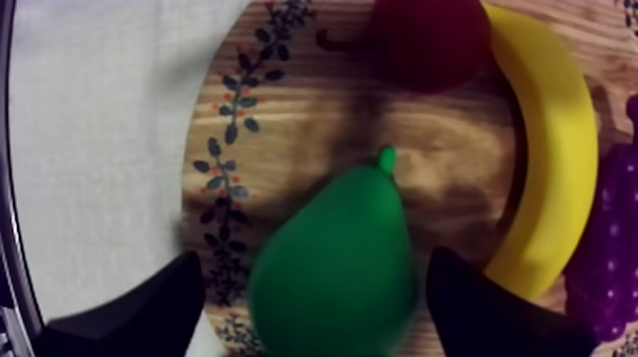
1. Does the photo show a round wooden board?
Yes.
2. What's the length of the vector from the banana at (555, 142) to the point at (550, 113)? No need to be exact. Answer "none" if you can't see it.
Approximately 1 centimeter.
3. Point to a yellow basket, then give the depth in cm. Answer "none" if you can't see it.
none
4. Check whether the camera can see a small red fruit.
Yes.
